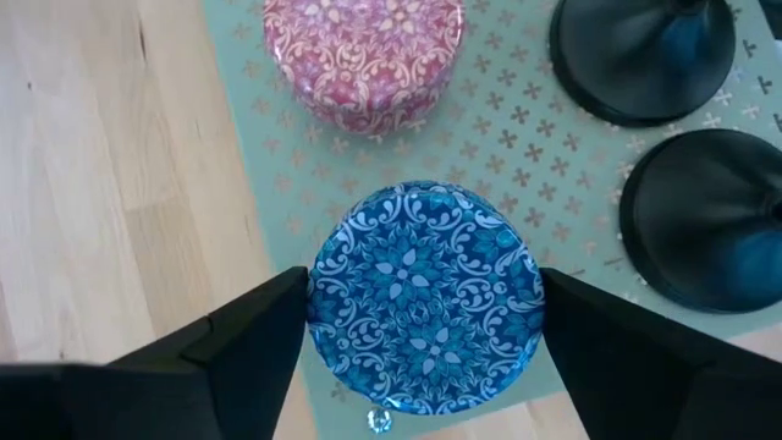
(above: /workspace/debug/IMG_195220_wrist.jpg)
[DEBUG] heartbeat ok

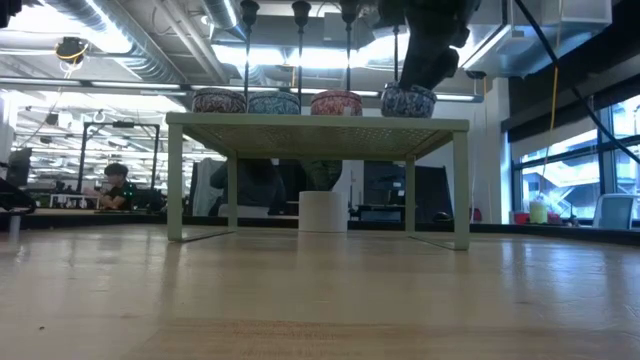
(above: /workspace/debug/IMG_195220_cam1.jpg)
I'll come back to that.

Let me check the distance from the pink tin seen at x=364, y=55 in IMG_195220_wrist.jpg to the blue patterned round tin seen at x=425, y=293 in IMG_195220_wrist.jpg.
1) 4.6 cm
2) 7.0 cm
2

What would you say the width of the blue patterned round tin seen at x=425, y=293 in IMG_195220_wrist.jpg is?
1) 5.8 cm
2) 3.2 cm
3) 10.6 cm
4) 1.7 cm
1

